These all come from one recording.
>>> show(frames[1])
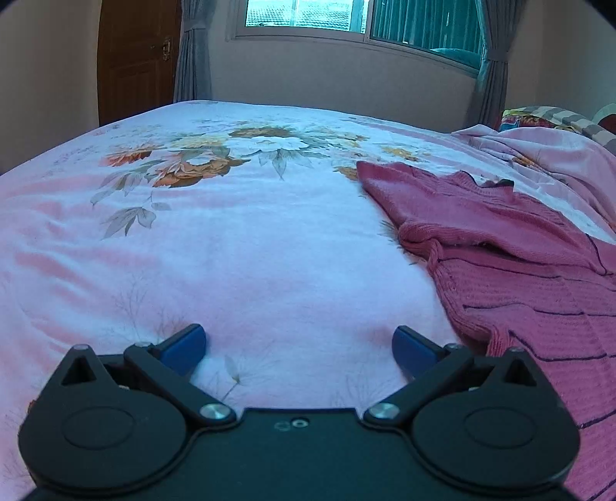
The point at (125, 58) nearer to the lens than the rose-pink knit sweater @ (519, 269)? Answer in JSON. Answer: {"value": false}
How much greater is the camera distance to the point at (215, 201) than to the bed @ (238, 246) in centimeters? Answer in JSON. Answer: {"value_cm": 5.3}
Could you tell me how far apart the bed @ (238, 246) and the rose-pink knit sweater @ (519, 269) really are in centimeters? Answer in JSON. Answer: {"value_cm": 22.4}
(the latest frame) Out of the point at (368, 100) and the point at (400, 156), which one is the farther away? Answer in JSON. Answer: {"value": "point at (368, 100)"}
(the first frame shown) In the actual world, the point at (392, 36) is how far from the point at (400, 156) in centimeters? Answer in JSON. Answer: {"value_cm": 166.2}
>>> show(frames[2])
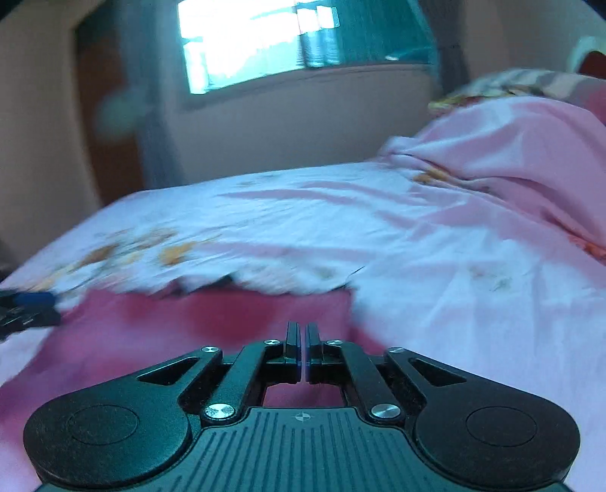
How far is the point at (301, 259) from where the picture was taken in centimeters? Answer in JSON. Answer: {"value_cm": 33.9}
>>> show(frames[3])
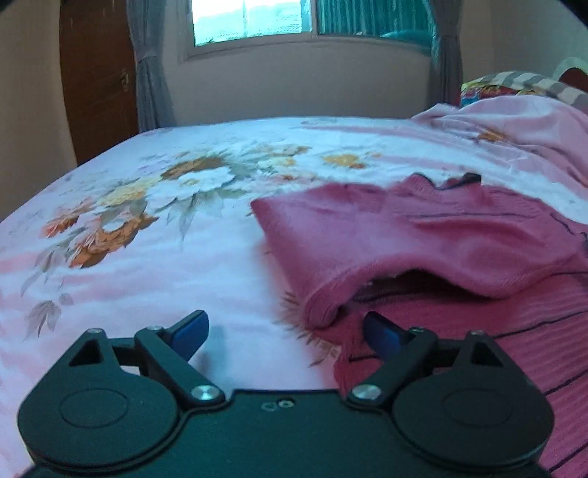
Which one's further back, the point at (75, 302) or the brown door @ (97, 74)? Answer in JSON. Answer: {"value": "brown door @ (97, 74)"}
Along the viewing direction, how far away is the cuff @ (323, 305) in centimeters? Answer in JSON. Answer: {"value_cm": 13.7}
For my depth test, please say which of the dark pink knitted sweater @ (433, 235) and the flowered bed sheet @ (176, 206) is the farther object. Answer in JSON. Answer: {"value": "flowered bed sheet"}
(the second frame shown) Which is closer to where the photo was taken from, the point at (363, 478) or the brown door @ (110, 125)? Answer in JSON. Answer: {"value": "point at (363, 478)"}
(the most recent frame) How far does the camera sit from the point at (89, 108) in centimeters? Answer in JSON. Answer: {"value_cm": 147.2}
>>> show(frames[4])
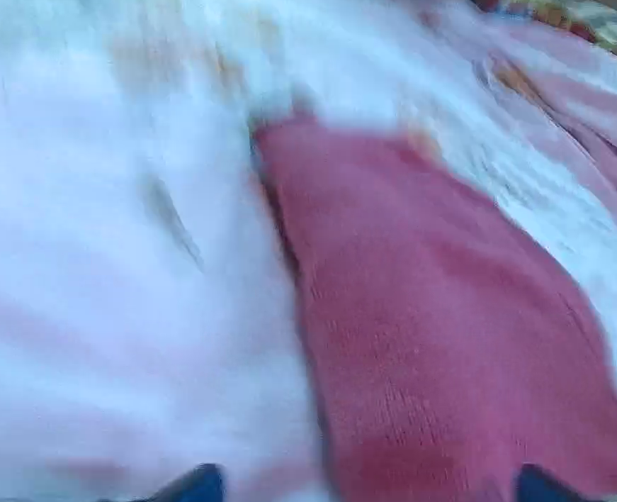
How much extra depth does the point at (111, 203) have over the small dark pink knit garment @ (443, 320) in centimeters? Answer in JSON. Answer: {"value_cm": 3.5}
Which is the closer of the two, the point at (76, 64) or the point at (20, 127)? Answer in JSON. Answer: {"value": "point at (20, 127)"}
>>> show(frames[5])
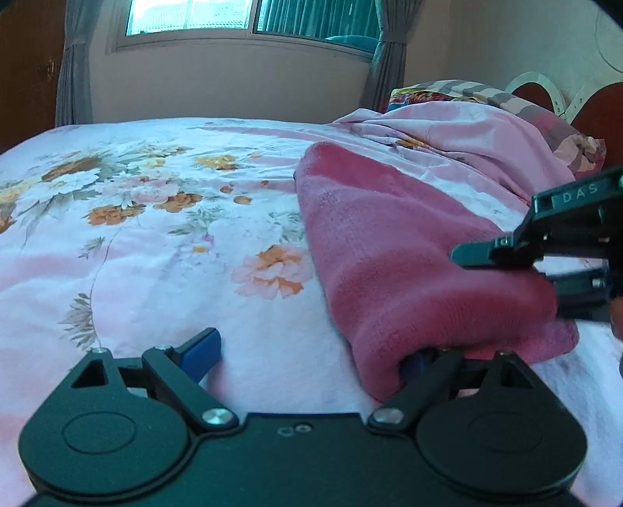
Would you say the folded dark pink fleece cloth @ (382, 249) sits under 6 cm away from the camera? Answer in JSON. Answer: {"value": false}
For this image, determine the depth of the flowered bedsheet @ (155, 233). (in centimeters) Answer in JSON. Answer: {"value_cm": 21.0}
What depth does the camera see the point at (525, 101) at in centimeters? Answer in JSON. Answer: {"value_cm": 54.7}
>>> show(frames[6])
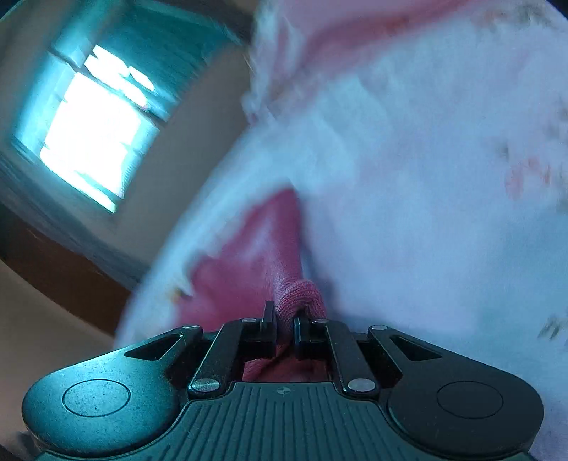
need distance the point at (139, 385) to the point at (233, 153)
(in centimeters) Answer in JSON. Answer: {"value_cm": 81.1}
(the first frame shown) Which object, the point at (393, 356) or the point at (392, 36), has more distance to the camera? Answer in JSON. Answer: {"value": "point at (392, 36)"}
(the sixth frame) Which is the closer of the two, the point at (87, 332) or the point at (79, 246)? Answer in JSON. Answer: {"value": "point at (79, 246)"}
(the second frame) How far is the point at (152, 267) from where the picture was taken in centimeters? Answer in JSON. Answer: {"value_cm": 40.1}
